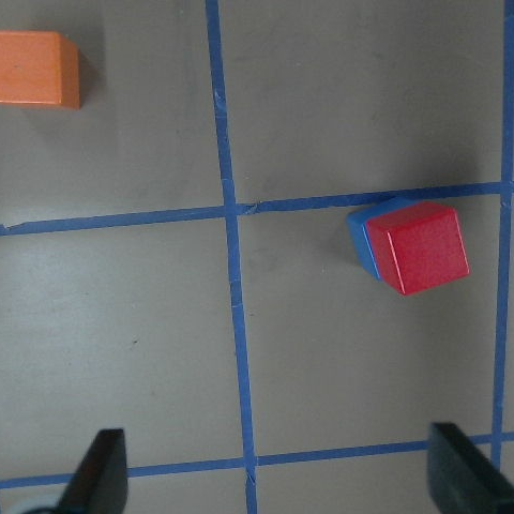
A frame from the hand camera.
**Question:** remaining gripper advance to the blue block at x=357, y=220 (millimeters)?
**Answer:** 247

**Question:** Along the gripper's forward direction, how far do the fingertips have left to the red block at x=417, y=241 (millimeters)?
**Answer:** 181

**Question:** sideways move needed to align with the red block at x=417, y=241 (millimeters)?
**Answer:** 109 right

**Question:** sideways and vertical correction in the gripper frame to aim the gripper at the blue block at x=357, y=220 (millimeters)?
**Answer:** 84 right / 61 up

